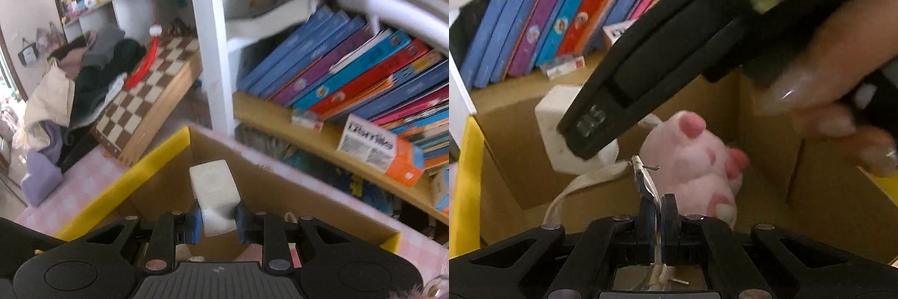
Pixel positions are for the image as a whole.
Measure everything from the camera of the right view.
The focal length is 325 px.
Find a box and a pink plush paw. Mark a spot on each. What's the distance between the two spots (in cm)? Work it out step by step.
Box: pixel (509, 154), depth ~ 24.4 cm
Pink plush paw: pixel (695, 159), depth ~ 22.9 cm
Offset in the image plane ~ 14.9 cm
Depth offset = 24.4 - 22.9 = 1.5 cm
Distance = sqrt(offset in the image plane**2 + depth offset**2) = sqrt(14.9**2 + 1.5**2) = 15.0 cm
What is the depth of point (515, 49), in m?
0.39
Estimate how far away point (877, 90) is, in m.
0.09
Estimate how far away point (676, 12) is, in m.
0.07
